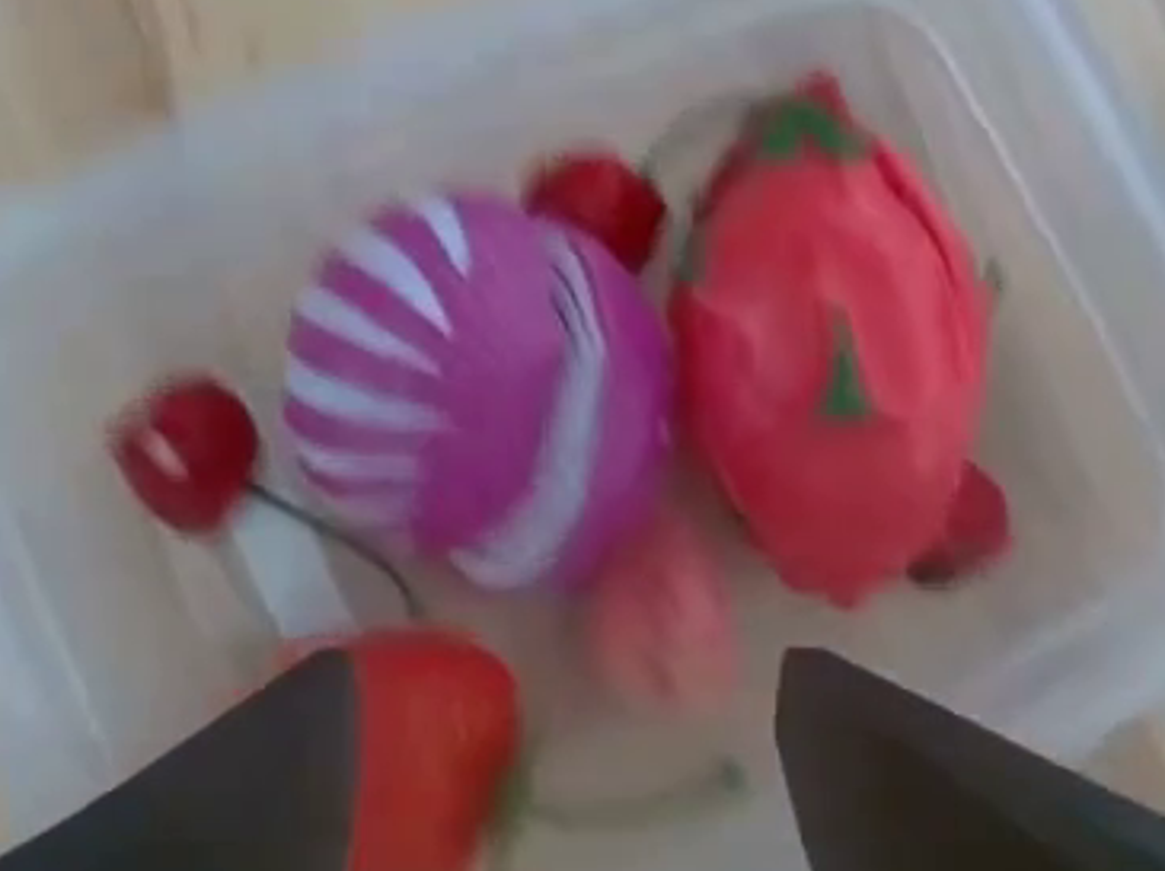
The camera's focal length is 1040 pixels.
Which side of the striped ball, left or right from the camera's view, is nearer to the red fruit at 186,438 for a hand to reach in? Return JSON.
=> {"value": "left"}
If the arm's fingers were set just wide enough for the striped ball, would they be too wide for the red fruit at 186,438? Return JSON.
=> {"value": "yes"}
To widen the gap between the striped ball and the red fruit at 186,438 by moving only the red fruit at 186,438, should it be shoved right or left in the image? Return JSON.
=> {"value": "left"}
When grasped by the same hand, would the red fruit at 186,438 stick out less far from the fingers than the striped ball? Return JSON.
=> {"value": "yes"}
